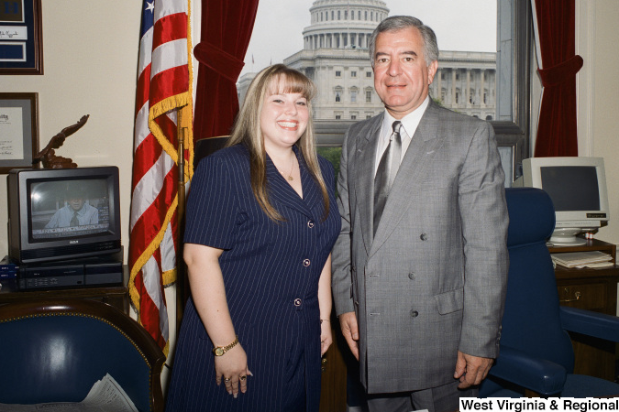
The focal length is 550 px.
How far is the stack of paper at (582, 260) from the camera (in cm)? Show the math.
Edge pixels: (552, 261), (612, 259)
True size ≈ 31.2 cm
Size in pixels = √((612 - 552)² + (261 - 259)²) = 60 px
Depth = focal length · true size / size in pixels = 550 · 31.2 / 60 = 286.0 cm
